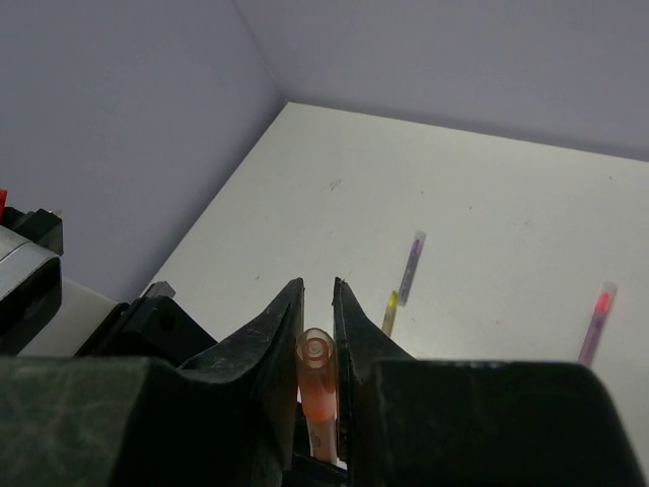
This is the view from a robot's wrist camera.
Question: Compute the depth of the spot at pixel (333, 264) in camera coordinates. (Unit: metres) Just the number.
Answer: 0.640

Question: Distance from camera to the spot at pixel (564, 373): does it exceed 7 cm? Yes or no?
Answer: no

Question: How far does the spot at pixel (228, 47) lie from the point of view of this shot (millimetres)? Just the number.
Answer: 784

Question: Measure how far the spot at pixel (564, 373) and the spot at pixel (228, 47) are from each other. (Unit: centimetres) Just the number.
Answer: 87.7

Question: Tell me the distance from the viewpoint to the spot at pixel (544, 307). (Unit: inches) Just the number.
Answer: 19.5

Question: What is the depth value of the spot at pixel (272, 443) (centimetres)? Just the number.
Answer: 7.8

